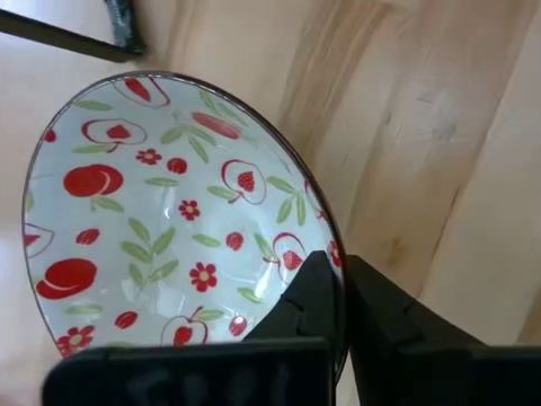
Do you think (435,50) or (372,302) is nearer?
(372,302)

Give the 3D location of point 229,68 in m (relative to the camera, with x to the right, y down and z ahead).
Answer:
(-0.018, -0.059, 0.164)

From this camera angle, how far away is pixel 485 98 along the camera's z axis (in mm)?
140

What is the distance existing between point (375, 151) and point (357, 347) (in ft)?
0.309

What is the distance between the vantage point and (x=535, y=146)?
0.137 m

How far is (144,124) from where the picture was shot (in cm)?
13.2

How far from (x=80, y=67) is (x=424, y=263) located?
0.182m

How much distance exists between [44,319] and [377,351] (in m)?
0.126

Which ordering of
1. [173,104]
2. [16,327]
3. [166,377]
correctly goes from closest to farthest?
[166,377], [173,104], [16,327]

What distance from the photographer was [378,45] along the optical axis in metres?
0.148

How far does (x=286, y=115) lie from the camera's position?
0.161 meters

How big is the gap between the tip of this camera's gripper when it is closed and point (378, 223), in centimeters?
5.6

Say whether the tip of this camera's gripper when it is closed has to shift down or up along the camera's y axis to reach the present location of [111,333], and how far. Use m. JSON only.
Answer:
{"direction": "down", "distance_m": 0.029}

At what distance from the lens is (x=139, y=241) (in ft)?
0.494

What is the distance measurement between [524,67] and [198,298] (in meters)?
0.160

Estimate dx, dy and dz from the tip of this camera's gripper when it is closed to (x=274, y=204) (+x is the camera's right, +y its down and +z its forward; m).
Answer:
(-0.020, -0.020, 0.024)

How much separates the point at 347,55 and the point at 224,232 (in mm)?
89

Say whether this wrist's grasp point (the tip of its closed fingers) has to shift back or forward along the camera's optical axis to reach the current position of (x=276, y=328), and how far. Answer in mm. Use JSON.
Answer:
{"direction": "back", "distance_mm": 45}

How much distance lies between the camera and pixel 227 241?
0.147m

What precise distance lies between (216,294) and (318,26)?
0.119 meters

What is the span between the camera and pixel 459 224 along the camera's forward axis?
0.148 metres

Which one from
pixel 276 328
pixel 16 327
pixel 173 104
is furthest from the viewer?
pixel 16 327

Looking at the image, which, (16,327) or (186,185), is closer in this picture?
(186,185)

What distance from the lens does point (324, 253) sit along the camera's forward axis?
10.1 centimetres

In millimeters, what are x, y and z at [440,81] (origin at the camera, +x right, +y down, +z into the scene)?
(70, -50, 144)

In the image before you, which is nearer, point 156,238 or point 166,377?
point 166,377

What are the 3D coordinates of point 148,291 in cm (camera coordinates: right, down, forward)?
(-4.8, 3.5, 15.0)
